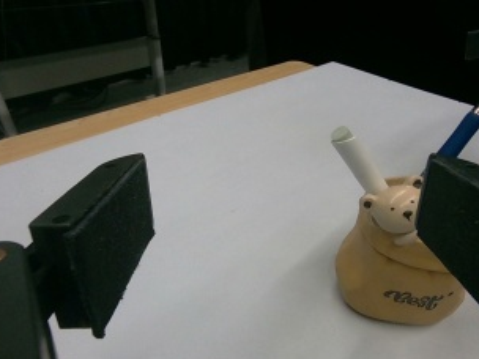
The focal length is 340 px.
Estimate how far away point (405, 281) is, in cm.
20.2
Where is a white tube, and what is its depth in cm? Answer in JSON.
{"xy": [356, 155], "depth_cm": 18.0}
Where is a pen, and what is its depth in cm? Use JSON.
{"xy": [475, 118], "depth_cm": 20.7}
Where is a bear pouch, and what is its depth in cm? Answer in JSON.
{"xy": [401, 287], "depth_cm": 20.6}
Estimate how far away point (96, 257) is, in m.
0.07
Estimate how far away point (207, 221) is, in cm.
30.6
